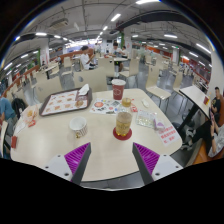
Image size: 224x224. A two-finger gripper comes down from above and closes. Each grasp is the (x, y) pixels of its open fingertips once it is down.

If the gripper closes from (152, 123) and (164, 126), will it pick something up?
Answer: Yes

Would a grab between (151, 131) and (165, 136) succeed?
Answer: No

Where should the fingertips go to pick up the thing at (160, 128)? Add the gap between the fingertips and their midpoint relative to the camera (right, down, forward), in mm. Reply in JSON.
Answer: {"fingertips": [[151, 123], [165, 126]], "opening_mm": 86, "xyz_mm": [249, 72, 420]}

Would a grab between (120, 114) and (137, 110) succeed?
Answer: No

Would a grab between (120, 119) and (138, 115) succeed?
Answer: No

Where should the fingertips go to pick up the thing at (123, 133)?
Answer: [[118, 103], [134, 112]]

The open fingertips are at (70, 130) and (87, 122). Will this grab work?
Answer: Yes

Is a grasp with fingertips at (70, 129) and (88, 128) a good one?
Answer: Yes

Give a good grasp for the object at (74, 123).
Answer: [[71, 131], [87, 122]]

